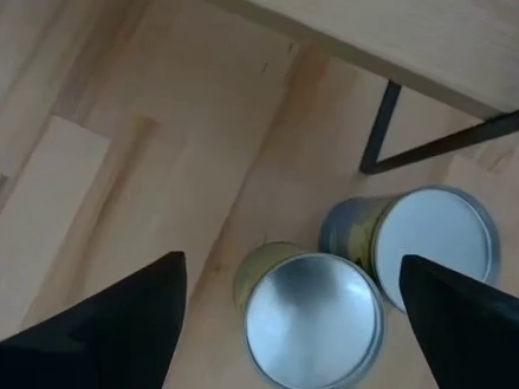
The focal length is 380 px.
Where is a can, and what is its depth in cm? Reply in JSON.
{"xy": [307, 300], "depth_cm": 18.1}
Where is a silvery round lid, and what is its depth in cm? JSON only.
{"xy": [436, 227], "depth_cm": 19.0}
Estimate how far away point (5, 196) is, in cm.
25.1
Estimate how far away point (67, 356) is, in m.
0.05
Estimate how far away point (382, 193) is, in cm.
28.6
